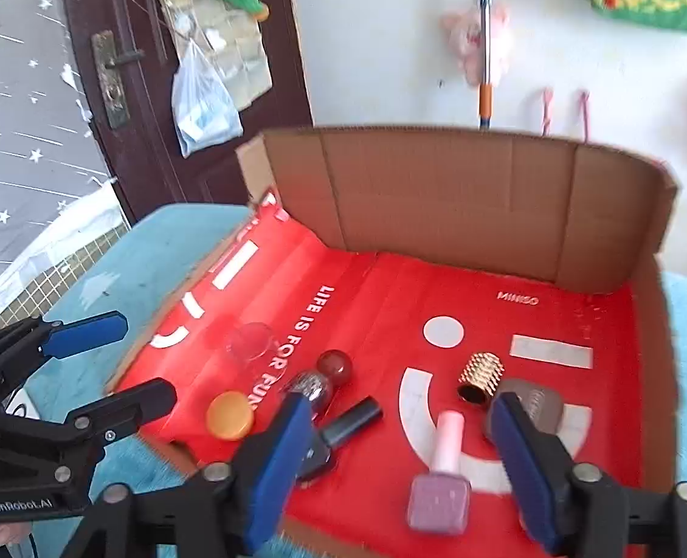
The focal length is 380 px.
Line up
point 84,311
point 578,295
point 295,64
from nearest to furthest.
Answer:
point 578,295 → point 84,311 → point 295,64

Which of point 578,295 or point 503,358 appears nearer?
point 503,358

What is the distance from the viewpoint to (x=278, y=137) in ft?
1.100

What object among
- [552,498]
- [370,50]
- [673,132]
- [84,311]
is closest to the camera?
[552,498]

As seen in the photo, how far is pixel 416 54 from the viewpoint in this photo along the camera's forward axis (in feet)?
3.301

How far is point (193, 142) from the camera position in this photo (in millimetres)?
886

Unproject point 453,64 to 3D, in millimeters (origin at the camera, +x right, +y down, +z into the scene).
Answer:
(308, -660, 965)

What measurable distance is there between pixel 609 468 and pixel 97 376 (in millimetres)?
463

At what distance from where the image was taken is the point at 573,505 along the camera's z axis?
5.7 cm

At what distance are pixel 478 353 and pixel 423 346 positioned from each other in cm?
4.9

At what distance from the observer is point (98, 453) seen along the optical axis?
0.114 metres

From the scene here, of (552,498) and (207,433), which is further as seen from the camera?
(207,433)

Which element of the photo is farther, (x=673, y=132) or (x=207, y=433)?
(x=673, y=132)

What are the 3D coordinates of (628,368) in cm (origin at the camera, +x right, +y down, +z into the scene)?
(19.7, 6.0, 19.8)

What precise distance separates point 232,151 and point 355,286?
0.949m

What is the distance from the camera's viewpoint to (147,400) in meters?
0.139

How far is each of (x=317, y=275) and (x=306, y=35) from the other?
1.185 meters

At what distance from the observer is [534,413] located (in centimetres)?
19.6

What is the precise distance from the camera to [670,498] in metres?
0.048

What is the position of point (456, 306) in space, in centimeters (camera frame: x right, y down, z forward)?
(9.4, 2.2, 30.2)

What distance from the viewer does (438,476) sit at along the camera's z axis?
0.181 metres

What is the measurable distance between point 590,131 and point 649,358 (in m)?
0.972

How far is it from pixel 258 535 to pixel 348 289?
28.1 centimetres
